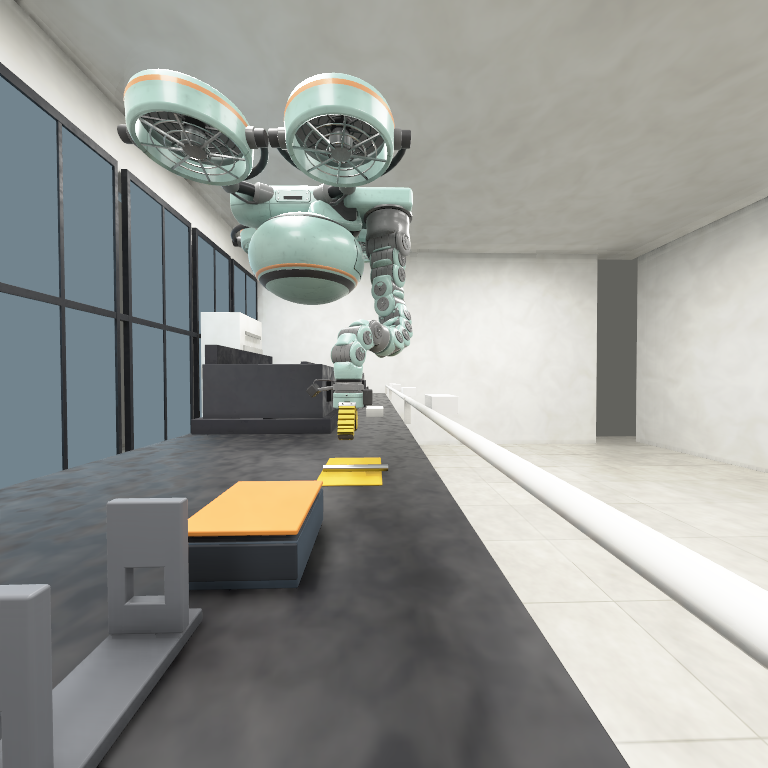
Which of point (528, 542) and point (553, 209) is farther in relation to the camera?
point (553, 209)

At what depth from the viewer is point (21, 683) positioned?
0.467 feet

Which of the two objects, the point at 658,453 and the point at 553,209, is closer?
the point at 553,209

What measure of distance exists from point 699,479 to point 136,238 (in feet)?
19.840

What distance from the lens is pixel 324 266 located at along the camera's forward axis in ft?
2.732

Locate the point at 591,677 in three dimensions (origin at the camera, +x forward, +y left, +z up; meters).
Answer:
(1.171, -0.777, -1.099)

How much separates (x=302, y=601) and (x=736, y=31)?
3.649m

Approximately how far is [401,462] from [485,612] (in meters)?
0.529

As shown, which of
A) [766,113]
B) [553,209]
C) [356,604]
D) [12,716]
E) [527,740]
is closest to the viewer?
[12,716]

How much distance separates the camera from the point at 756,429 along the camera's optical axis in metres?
3.794

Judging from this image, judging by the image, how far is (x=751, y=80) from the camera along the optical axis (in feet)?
7.344

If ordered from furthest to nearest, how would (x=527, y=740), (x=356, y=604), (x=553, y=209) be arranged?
1. (x=553, y=209)
2. (x=356, y=604)
3. (x=527, y=740)

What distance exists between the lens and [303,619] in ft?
0.932

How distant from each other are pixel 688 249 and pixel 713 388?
2.073 metres

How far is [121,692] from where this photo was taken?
0.676ft

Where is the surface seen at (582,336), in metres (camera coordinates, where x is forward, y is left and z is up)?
(5.362, -3.403, 0.814)

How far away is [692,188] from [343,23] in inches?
159.39

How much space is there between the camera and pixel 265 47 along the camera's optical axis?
2.009 meters

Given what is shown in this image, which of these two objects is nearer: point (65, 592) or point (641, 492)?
point (65, 592)

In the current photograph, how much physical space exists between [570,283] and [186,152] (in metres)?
6.019

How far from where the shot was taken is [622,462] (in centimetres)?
417.4

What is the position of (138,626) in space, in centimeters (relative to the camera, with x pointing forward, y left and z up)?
(25.2, 19.8, -19.6)

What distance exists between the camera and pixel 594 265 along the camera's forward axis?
17.547 feet
